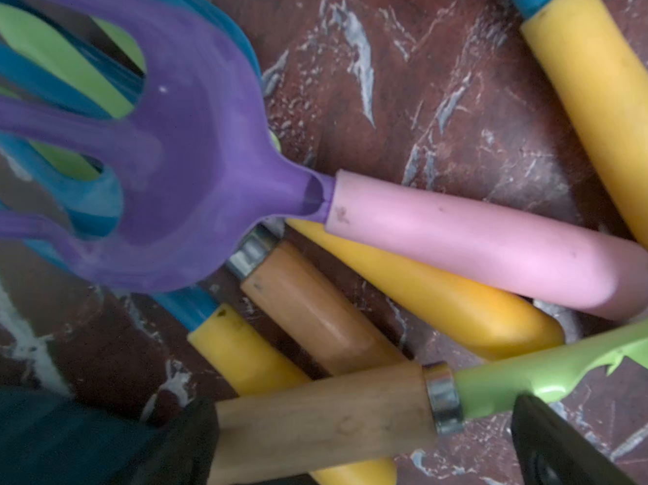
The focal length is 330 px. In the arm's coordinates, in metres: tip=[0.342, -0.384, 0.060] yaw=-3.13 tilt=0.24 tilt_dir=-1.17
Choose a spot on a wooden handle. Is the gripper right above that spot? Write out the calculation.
Wooden handle: pixel (291, 291)
Spot straight below the gripper: (364, 406)
Gap right in the image ≈ -0.027 m
Gap up in the image ≈ 0.024 m
Image right, in the arm's axes = (cos(yaw), sin(yaw)) = (cos(-3.13), sin(-3.13)) = (-1.000, -0.012)
Image up, in the arm's axes = (-sin(yaw), cos(yaw)) = (0.012, -1.000)
Move = gap right × image right + gap up × image up = -0.027 × (-1.000, -0.012) + 0.024 × (0.012, -1.000) = (0.027, -0.024) m
New position = tip + move = (0.342, -0.384) + (0.027, -0.024) = (0.369, -0.408) m
Length of the move = √(0.027² + (-0.024)²) = 0.036 m
Lined up (within 0.02 m)? 0.036 ≥ 0.02, so no
